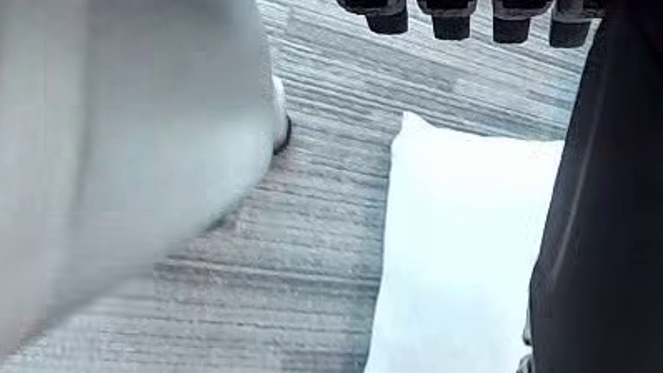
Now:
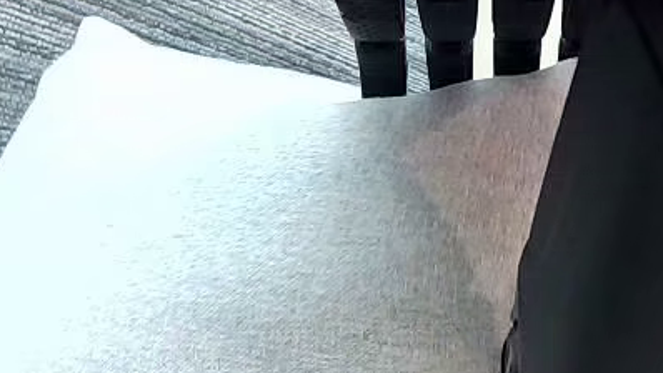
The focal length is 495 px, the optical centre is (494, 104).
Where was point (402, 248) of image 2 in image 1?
hidden
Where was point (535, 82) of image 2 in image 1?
hidden
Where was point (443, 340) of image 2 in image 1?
hidden
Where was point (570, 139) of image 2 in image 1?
on the gripper
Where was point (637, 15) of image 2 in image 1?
on the gripper
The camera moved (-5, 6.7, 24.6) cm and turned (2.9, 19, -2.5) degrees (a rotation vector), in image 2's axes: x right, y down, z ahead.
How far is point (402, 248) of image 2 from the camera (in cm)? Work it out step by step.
Same point in image 1: hidden, so can't triangulate
Estimated depth ≈ 14.6 cm
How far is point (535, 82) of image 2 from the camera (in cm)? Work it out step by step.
Same point in image 1: hidden, so can't triangulate
Estimated depth ≈ 13.5 cm
